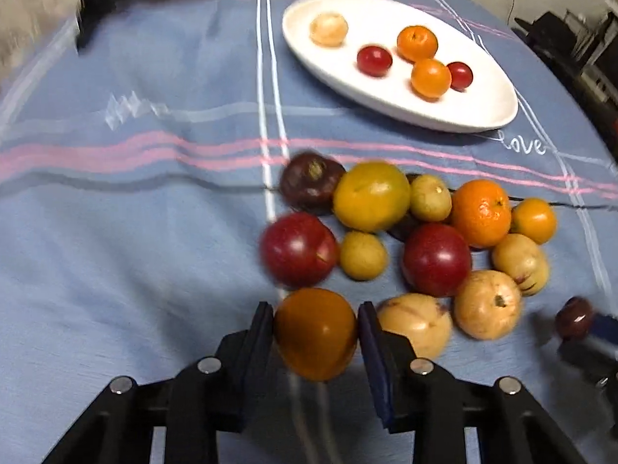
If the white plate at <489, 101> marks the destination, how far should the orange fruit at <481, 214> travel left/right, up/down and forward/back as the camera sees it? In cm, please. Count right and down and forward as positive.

8.4, -12.8, 9.4

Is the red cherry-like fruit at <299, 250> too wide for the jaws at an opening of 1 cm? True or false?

True.

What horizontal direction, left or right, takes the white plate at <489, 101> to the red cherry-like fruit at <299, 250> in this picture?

left

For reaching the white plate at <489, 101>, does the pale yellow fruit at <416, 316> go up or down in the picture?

up

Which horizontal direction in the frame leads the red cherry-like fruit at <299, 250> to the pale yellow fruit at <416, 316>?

right

